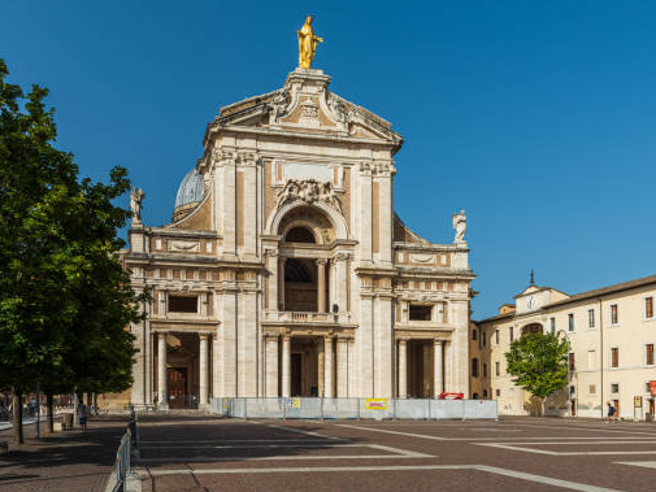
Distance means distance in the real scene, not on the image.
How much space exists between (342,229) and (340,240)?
1.33m

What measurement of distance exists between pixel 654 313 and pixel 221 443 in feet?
133

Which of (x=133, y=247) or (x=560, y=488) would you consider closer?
(x=560, y=488)

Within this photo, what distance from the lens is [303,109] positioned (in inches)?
2693

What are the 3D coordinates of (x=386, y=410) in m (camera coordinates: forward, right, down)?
(52.09, 3.62, 10.23)

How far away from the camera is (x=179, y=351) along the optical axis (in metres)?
78.2

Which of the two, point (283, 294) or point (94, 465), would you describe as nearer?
point (94, 465)

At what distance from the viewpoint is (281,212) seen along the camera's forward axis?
66.1m

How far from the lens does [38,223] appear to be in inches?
828

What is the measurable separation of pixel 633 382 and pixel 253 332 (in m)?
28.3

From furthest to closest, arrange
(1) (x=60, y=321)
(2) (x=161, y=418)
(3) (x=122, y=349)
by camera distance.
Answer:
(2) (x=161, y=418) > (3) (x=122, y=349) > (1) (x=60, y=321)

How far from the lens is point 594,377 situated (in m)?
66.3

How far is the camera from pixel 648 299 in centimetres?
6021

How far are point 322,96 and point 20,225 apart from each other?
49.2 meters

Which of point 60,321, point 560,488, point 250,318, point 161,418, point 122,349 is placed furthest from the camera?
point 250,318

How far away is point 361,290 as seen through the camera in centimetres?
6644

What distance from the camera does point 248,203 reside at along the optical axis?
65.2 meters

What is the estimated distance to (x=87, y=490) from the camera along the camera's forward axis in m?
17.2

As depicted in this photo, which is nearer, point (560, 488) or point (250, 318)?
point (560, 488)

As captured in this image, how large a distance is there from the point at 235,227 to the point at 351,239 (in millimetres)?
9342

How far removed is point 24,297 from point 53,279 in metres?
0.90

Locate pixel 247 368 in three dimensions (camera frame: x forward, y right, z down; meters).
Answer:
(63.22, -6.06, 9.18)

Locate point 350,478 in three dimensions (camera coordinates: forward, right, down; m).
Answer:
(18.60, 0.49, 5.14)
